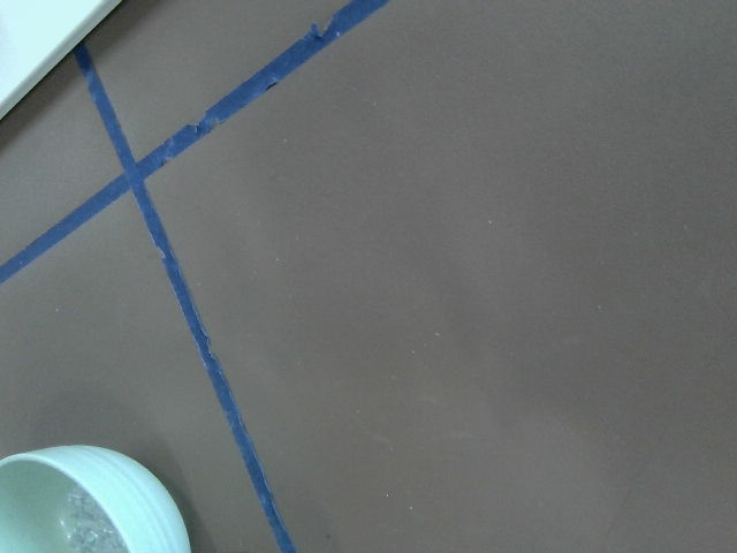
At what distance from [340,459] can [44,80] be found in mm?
272

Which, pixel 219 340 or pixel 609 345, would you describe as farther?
pixel 219 340

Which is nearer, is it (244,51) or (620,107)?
(620,107)

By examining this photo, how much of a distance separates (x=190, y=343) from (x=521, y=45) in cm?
21.5

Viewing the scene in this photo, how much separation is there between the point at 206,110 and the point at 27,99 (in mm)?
136

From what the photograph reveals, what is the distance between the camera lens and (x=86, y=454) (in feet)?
0.90

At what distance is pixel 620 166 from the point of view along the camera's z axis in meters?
0.19

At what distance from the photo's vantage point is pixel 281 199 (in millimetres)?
253

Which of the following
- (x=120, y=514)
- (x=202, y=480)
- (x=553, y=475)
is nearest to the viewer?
(x=553, y=475)

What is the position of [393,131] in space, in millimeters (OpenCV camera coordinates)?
(10, -61, 227)

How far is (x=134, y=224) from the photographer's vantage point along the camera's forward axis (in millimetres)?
293

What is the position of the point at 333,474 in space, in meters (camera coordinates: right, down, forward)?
(-0.018, 0.097, 0.260)

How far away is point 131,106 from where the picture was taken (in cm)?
28.4

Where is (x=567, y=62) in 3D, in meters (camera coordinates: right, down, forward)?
(0.073, -0.078, 0.197)

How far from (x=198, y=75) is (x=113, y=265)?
11.9cm

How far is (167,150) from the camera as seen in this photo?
277 mm

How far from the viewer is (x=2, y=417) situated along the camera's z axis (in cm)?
36.4

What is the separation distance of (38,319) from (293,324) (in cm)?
18.9

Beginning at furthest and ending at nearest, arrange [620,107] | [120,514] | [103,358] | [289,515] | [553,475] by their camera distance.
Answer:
[103,358]
[289,515]
[120,514]
[553,475]
[620,107]

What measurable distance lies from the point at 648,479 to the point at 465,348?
84 millimetres

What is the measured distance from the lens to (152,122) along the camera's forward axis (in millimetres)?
279

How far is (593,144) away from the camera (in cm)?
19.7

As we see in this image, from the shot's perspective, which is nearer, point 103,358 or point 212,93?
point 212,93
